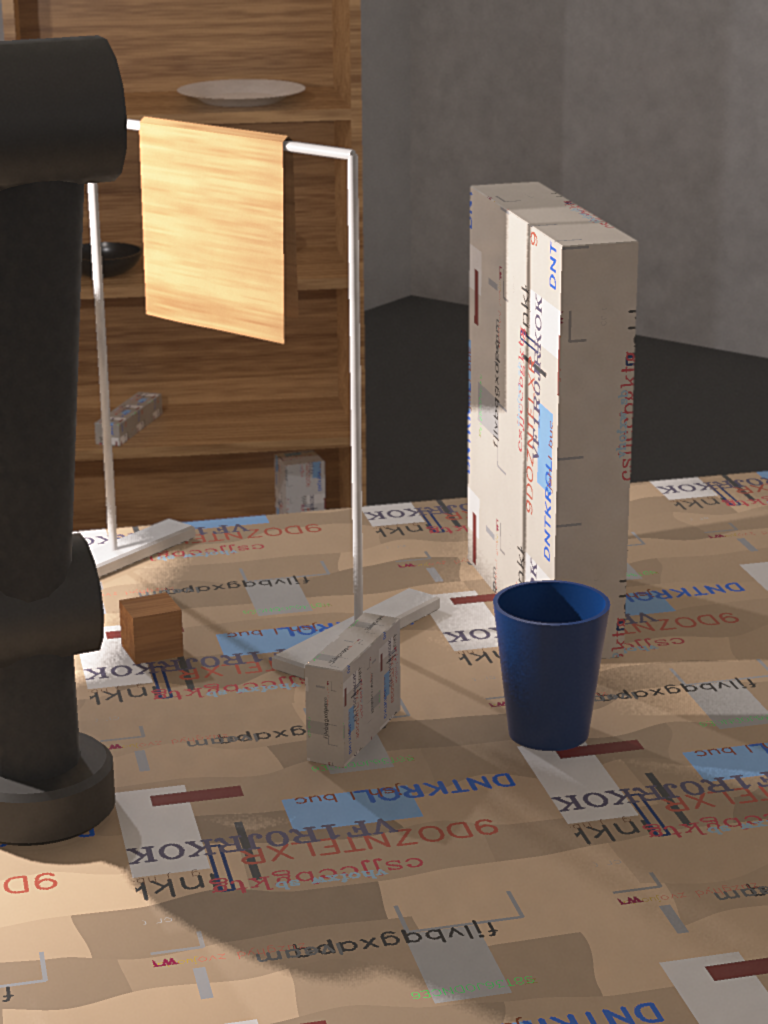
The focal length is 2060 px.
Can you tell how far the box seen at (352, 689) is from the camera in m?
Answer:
Roughly 1.32 m.
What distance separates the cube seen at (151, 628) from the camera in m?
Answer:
Approximately 1.48 m.
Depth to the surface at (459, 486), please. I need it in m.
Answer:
Depth: 4.09 m.
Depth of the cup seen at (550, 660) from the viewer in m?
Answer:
1.32 m, roughly.
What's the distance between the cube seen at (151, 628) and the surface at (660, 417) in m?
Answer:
~3.14 m
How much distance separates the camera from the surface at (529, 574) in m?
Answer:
Roughly 1.51 m from the viewpoint.
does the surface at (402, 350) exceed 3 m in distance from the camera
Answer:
Yes.
